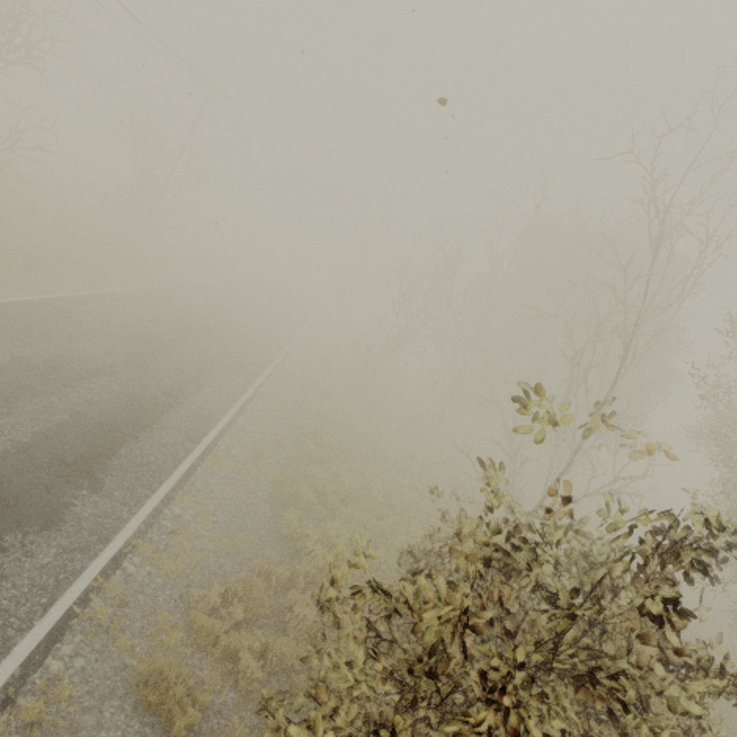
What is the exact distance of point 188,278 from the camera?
33.3 m

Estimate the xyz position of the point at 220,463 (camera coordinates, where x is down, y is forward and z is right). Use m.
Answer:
(2.32, 12.79, -3.64)

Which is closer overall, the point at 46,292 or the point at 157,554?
the point at 157,554

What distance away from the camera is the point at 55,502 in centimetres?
866

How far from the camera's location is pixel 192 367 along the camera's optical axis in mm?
17515

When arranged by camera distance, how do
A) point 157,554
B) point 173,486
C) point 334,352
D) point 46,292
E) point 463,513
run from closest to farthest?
point 463,513
point 157,554
point 173,486
point 46,292
point 334,352

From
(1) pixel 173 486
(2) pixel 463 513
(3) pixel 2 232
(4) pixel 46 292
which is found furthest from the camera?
(3) pixel 2 232

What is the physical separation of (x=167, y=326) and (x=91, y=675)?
1537 centimetres

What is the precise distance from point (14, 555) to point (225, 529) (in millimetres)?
3881

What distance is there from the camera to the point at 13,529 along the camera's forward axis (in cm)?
776

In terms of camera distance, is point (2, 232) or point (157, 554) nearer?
point (157, 554)

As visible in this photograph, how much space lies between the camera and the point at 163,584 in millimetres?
8515

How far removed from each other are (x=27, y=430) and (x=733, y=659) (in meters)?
22.7

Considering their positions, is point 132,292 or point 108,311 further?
point 132,292

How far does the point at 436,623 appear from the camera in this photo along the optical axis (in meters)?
3.16

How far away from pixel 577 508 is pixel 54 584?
24896 mm

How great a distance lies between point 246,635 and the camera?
7.88 m

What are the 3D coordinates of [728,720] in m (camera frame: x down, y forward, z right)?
(8.76, 12.49, 9.01)

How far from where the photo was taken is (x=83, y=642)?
694 cm

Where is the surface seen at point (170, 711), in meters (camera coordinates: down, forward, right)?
(4.18, 6.51, -2.41)
